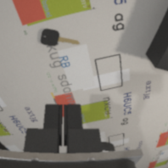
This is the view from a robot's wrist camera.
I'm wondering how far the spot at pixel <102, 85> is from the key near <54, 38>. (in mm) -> 113 mm.
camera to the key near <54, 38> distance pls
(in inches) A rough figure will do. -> 8 in.
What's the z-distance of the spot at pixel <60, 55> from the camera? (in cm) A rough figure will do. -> 24 cm.
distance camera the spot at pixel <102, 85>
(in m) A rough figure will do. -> 0.28 m.
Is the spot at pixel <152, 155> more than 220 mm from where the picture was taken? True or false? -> True.
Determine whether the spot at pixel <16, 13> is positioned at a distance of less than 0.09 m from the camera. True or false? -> False.
